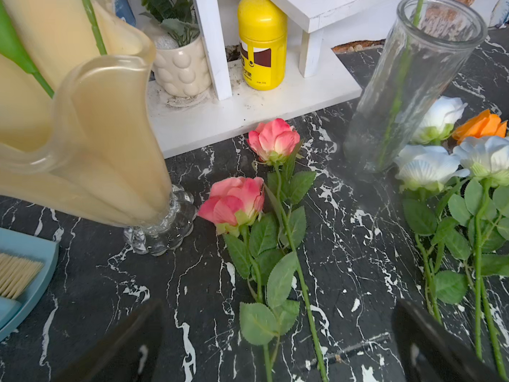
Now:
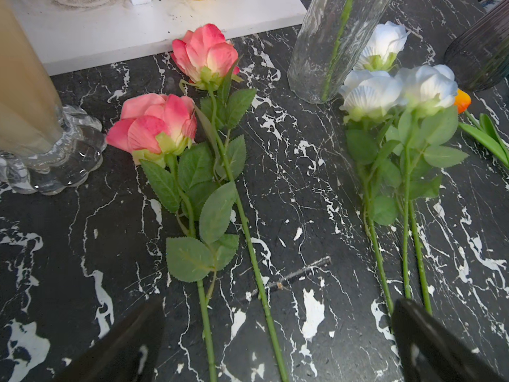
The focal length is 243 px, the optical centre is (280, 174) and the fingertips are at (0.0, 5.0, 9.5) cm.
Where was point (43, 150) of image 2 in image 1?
[156, 223]
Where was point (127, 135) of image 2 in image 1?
[213, 210]
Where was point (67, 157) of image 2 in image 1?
[169, 226]
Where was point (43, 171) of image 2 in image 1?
[153, 235]
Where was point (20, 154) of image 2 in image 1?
[142, 226]
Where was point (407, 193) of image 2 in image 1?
[478, 269]
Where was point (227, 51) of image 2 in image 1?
[290, 136]
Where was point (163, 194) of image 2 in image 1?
[238, 263]
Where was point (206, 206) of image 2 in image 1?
[272, 274]
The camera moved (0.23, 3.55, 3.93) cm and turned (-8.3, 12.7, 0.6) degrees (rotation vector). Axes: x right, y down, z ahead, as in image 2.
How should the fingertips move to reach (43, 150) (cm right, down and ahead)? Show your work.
Same point in image 1: (156, 223)
Lens distortion: small, but non-square pixels can throw off triangulation
Depth by eye ≈ 20.6 cm
Right of the camera = (x - centre x) · depth / focal length = (43 - 280) · 20.6 / 243 = -20.1 cm
Down from the camera = (y - centre y) · depth / focal length = (150 - 174) · 20.6 / 243 = -2.0 cm
Offset = (right, down, depth) - fingertips = (-20.1, -2.0, 20.6) - (0.0, 5.0, 9.5) = (-20.1, -7.0, 11.1) cm
Between the fingers? no
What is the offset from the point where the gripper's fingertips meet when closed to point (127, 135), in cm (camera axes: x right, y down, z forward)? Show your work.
Same point in image 1: (213, 210)
Lens distortion: small, but non-square pixels can throw off triangulation
Depth by eye ≈ 23.3 cm
Right of the camera ≈ -14.7 cm
Down from the camera ≈ -3.5 cm
Offset = (right, down, depth) - fingertips = (-14.7, -3.5, 23.3) - (0.0, 5.0, 9.5) = (-14.7, -8.5, 13.8) cm
Between the fingers? no
